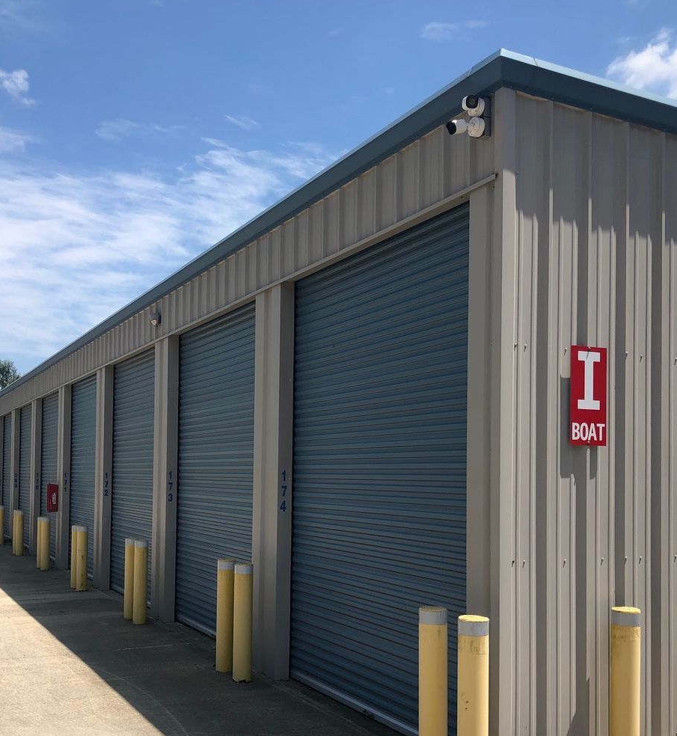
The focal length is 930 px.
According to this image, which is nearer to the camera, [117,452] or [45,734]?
[45,734]

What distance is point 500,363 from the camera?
18.5ft

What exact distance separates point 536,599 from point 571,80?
10.7 ft

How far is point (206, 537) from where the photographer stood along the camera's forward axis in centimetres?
1098

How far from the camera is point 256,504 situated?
9.09 meters

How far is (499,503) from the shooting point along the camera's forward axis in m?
5.57

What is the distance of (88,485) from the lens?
54.7 ft

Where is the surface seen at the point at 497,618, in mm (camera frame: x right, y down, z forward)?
(932, 1465, 5486)

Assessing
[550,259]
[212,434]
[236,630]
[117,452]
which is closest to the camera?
[550,259]

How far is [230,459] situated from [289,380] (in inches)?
70.9

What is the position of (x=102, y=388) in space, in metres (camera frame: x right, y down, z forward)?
(-3.96, 0.34, 15.49)

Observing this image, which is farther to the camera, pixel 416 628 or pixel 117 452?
pixel 117 452

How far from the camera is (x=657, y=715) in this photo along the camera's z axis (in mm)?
6160

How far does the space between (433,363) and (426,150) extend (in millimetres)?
1504

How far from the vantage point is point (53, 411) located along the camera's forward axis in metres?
20.3

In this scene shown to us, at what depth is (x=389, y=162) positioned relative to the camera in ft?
23.2

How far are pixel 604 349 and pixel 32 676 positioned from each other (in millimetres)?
5840

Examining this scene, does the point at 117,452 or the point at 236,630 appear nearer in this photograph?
the point at 236,630

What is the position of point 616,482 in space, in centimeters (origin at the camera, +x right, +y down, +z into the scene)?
(181, 74, 611)

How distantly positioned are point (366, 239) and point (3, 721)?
459cm

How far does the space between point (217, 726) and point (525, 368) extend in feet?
11.3

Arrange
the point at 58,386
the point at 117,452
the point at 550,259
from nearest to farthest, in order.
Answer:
1. the point at 550,259
2. the point at 117,452
3. the point at 58,386

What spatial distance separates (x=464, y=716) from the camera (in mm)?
5133
